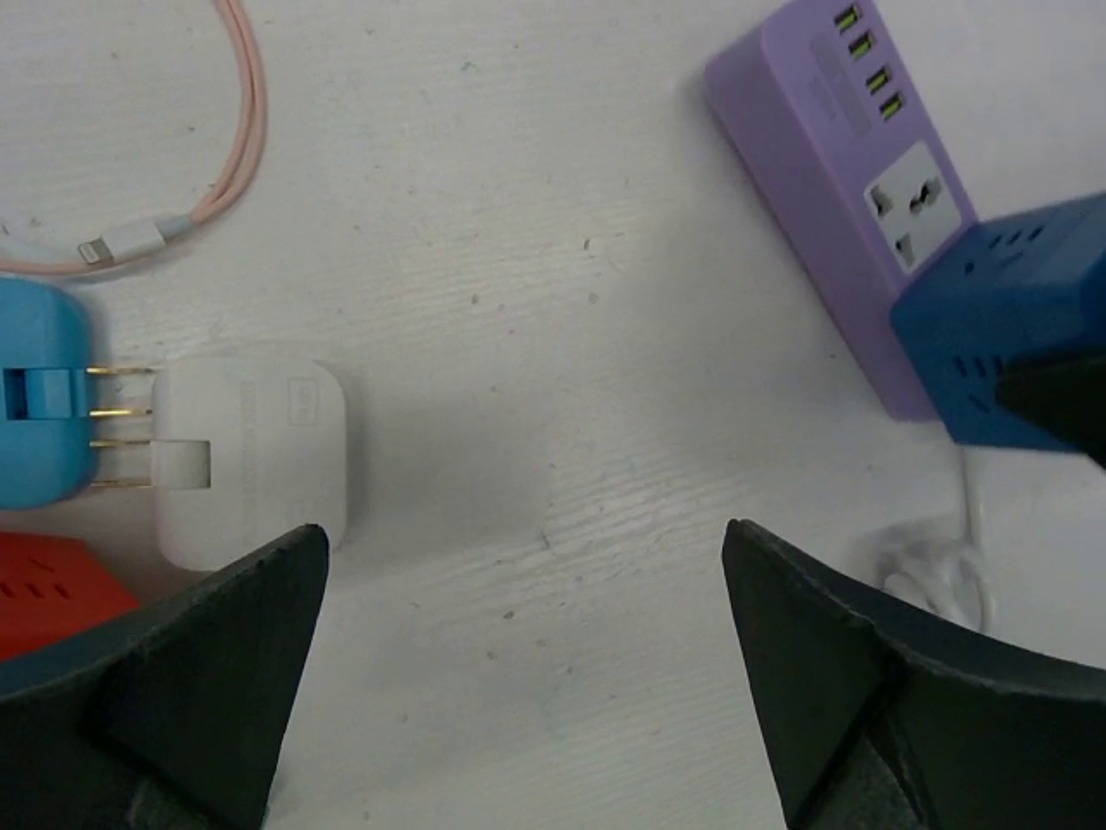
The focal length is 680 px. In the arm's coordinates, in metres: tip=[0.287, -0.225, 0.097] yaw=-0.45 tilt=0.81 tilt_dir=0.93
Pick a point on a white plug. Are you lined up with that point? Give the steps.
White plug: pixel (247, 427)
Spot straight below the gripper: (485, 478)
Offset right in the picture ≈ -0.074 m
Offset up in the picture ≈ 0.018 m
Picture right, in the arm's axes = (cos(yaw), sin(yaw)) = (cos(-0.45), sin(-0.45)) = (0.900, -0.435)
Picture up, in the arm's axes = (-sin(yaw), cos(yaw)) = (0.435, 0.900)
Move = offset right × picture right + offset up × picture up = -0.074 × (0.900, -0.435) + 0.018 × (0.435, 0.900) = (-0.059, 0.048) m
Goal = tip + move = (0.287, -0.225) + (-0.059, 0.048) = (0.228, -0.177) m
Distance to move = √((-0.059)² + 0.048²) = 0.076 m
Lined up (within 0.02 m)? 0.076 ≥ 0.02, so no
